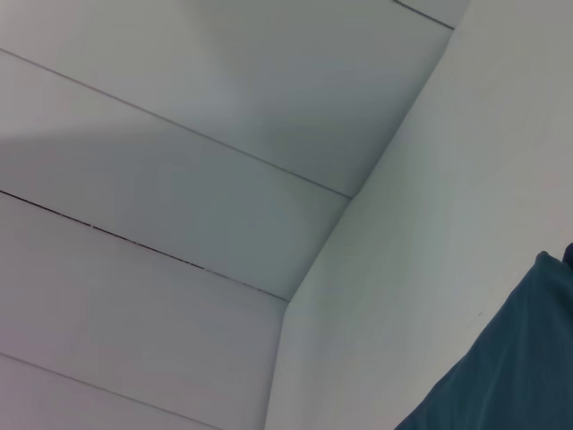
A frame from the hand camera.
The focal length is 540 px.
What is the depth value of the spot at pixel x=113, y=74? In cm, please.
104.1 centimetres, roughly.

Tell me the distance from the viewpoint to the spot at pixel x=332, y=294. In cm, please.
The depth is 103.0 centimetres.

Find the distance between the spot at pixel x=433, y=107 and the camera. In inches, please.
Roughly 34.9 inches from the viewpoint.

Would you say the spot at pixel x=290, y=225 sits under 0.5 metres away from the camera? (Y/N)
N

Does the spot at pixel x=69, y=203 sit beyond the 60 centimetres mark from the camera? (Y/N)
Y

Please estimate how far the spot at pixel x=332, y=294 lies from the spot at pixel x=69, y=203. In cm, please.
About 64.4 centimetres apart.

